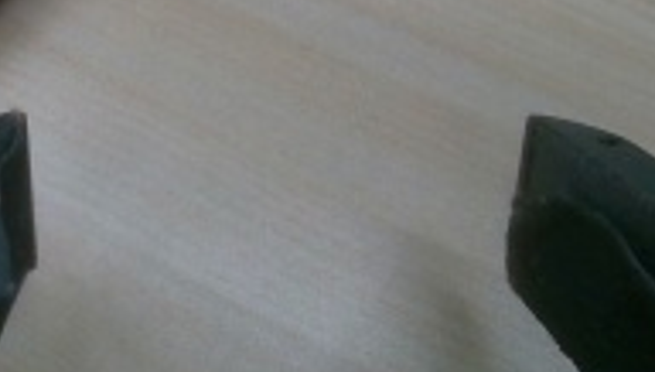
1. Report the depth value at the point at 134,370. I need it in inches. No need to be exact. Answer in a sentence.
The camera's distance to the point at 134,370 comes out to 4 inches.
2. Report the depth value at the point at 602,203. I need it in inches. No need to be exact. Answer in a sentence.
The camera's distance to the point at 602,203 comes out to 3 inches.
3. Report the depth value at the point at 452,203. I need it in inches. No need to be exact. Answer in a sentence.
The camera's distance to the point at 452,203 comes out to 5 inches.
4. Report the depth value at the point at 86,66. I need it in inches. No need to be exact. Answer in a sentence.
The camera's distance to the point at 86,66 comes out to 5 inches.
